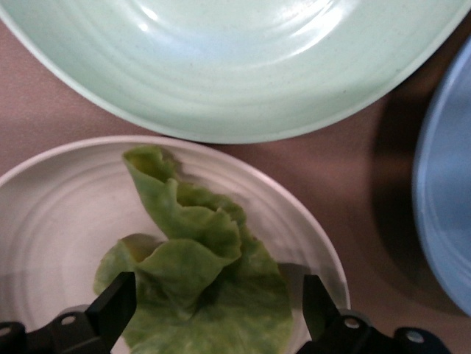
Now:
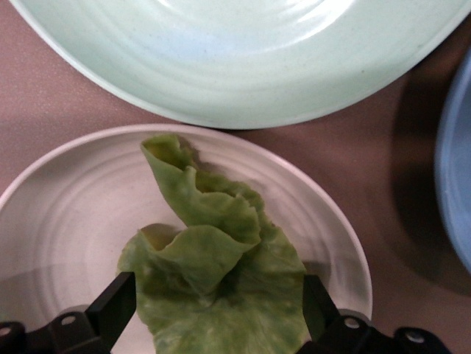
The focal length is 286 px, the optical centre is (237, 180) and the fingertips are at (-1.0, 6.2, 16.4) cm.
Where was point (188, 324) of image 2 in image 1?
[166, 337]
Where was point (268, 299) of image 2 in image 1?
[248, 313]
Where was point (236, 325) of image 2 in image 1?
[215, 339]
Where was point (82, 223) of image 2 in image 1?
[59, 232]
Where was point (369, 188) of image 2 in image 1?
[349, 204]
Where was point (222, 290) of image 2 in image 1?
[202, 304]
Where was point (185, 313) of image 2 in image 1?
[164, 326]
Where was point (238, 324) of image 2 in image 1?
[217, 338]
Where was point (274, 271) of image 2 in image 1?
[255, 285]
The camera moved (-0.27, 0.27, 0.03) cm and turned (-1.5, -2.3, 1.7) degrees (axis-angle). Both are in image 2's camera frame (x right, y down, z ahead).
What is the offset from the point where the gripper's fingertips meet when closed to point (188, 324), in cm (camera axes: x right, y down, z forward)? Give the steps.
Same point in image 1: (166, 337)
Lens distortion: small
Without the rotation = (166, 337) rotated by (1.5, 2.3, -1.7) degrees = (183, 328)
Disparity in x = 183 − 188 = -5 px, too small to triangulate
Depth by eye ≈ 16.6 cm
Right of the camera = (x − centre x) × depth / focal length = (188 − 237) × 16.6 / 286 = -2.8 cm
Down from the camera = (y − centre y) × depth / focal length = (324 − 180) × 16.6 / 286 = 8.4 cm
From the fingertips = (right, down, depth) − fingertips = (-2.8, 8.4, 16.6) − (-1.0, 6.2, 16.4) = (-1.8, 2.2, 0.2) cm
Between the fingers? no
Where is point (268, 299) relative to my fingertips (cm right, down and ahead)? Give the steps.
Same point in image 1: (248, 313)
Lens distortion: small
Without the rotation = (248, 313) rotated by (1.5, 2.3, -1.7) degrees = (263, 304)
Disparity in x = 263 − 268 = -5 px, too small to triangulate
Depth by eye ≈ 15.9 cm
Right of the camera = (x − centre x) × depth / focal length = (268 − 237) × 15.9 / 286 = 1.7 cm
Down from the camera = (y − centre y) × depth / focal length = (299 − 180) × 15.9 / 286 = 6.6 cm
From the fingertips = (right, down, depth) − fingertips = (1.7, 6.6, 15.9) − (-1.0, 6.2, 16.4) = (2.7, 0.4, -0.5) cm
Between the fingers? maybe
